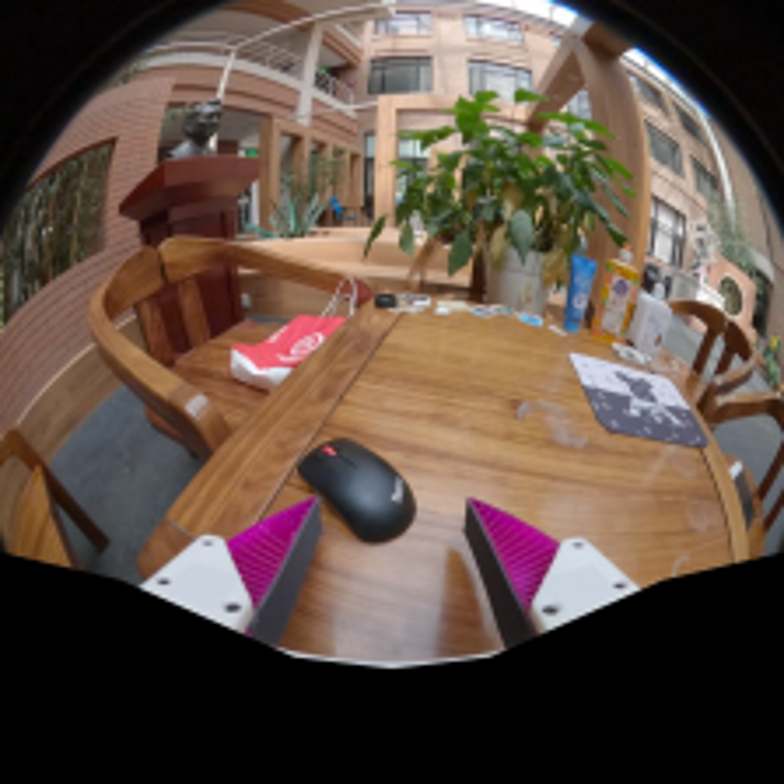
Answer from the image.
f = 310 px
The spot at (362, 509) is 1.9 cm above the tabletop.
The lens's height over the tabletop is 20.0 cm.
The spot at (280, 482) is 0.0 cm above the tabletop.
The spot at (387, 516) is 1.7 cm above the tabletop.
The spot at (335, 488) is 1.9 cm above the tabletop.
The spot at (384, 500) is 2.1 cm above the tabletop.
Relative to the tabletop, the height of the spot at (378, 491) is 2.3 cm.
